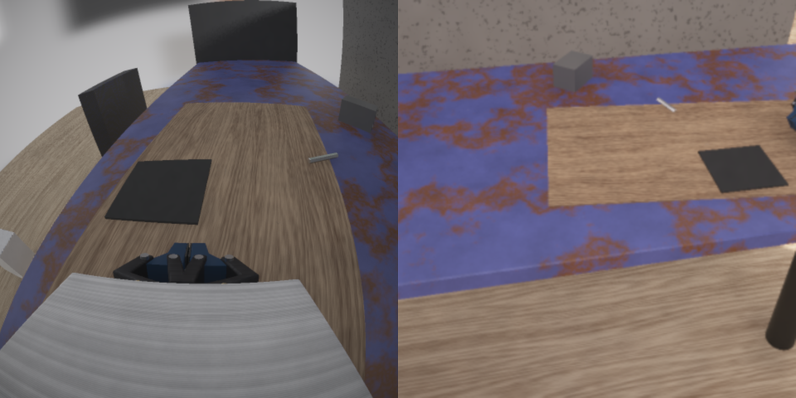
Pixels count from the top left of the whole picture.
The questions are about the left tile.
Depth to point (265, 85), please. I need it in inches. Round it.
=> 20 inches
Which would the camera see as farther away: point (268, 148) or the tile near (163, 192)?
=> Point (268, 148)
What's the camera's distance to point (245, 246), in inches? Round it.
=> 6 inches
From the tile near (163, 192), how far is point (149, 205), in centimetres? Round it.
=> 2 centimetres
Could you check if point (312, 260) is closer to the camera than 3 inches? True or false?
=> False
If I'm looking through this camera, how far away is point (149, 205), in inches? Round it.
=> 8 inches
